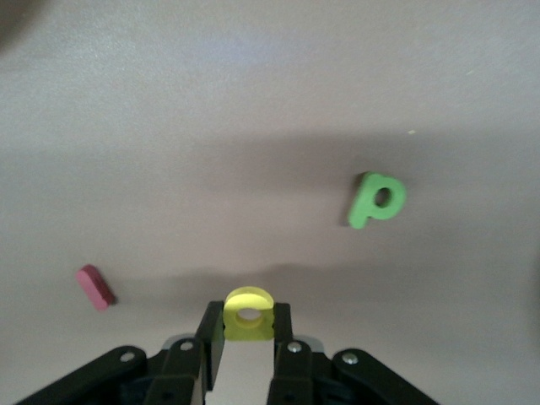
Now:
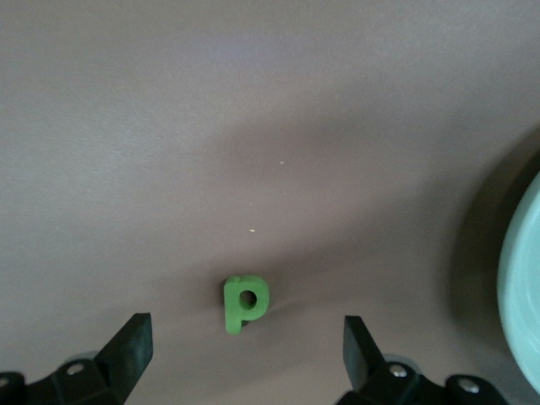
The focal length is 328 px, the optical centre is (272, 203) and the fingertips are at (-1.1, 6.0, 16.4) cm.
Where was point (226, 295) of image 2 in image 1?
[365, 186]
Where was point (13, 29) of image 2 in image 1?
out of view
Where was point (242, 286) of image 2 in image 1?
[384, 182]
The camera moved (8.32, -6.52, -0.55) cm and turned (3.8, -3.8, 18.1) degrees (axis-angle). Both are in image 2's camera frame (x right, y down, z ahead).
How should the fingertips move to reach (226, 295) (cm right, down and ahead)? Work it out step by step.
In image 1: (365, 186)
Lens distortion: small
With the camera's turn undone = (365, 186) rotated by (-3.8, 3.8, -18.1) degrees = (381, 175)
Disparity in x = 381 − 226 = 155 px
Pixels from centre = 381 − 272 = 109 px
Depth = (focal length × move right − pixels from centre × move ahead) ÷ disparity = (328 × 8.32 − 109 × (-0.55)) ÷ 155 = (2728.96 − (-59.95)) ÷ 155 = 2788.91 ÷ 155 = 18.0 cm
Right of the camera = (x − centre x) × depth ÷ focal length = (226 − 272) × 18.0 ÷ 328 = -2.5 cm
Down from the camera = (y − centre y) × depth ÷ focal length = (295 − 203) × 18.0 ÷ 328 = 5.0 cm
From the fingertips = (right, down, depth) − fingertips = (-2.5, 5.0, 18.0) − (-1.1, 6.0, 16.4) = (-1.4, -1.0, 1.6) cm
Is that point where the fingertips would close? no
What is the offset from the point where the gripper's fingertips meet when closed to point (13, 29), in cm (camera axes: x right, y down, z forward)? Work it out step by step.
In image 1: out of view, so can't triangulate
Depth ≈ 15.5 cm
Right of the camera = (x − centre x) × depth ÷ focal length = (13 − 272) × 15.5 ÷ 328 = -12.2 cm
Down from the camera = (y − centre y) × depth ÷ focal length = (29 − 203) × 15.5 ÷ 328 = -8.2 cm
From the fingertips = (right, down, depth) − fingertips = (-12.2, -8.2, 15.5) − (-1.1, 6.0, 16.4) = (-11.1, -14.2, -0.9) cm
Is that point where the fingertips would close? no
